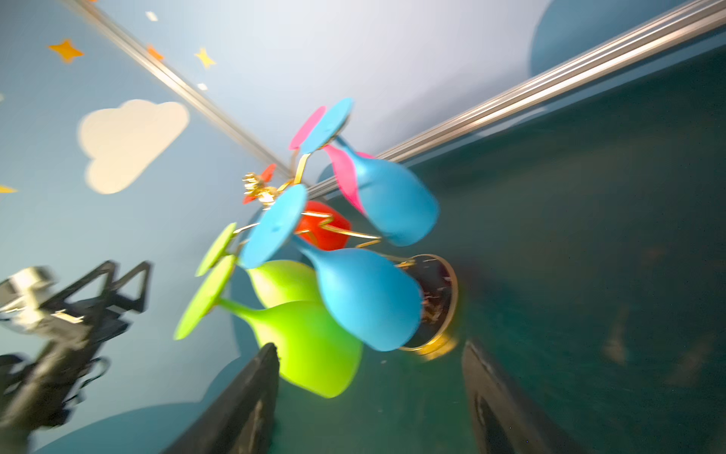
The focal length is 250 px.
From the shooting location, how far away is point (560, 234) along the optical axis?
346mm

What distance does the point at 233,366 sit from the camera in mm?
772

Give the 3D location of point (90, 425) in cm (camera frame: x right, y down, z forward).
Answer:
(-61.8, 46.0, 57.7)

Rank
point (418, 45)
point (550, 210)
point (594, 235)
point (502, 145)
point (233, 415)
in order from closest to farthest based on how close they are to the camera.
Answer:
point (233, 415) → point (594, 235) → point (550, 210) → point (418, 45) → point (502, 145)

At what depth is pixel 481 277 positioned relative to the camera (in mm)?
392

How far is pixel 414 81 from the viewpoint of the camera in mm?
534

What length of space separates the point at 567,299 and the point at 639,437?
0.118 metres

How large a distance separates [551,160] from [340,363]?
0.427 meters

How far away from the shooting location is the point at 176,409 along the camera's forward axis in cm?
67.4

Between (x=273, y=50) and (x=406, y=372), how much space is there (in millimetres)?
668

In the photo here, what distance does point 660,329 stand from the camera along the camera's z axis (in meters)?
0.240

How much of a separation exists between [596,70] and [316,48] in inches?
19.36

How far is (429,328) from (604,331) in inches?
7.86

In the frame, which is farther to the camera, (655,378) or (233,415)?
(655,378)

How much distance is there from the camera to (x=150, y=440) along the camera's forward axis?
0.635 metres

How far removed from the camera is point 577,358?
26.9cm

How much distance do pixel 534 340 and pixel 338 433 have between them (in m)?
0.334

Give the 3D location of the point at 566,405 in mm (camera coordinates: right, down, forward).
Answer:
(202, 186, 256)

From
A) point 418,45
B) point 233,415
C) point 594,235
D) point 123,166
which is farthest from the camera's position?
point 123,166

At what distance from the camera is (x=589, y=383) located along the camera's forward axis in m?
0.253

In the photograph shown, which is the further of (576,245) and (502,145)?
(502,145)

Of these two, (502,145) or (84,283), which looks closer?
(84,283)

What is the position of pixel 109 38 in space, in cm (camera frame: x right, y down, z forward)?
(-70.1, -43.3, 69.6)
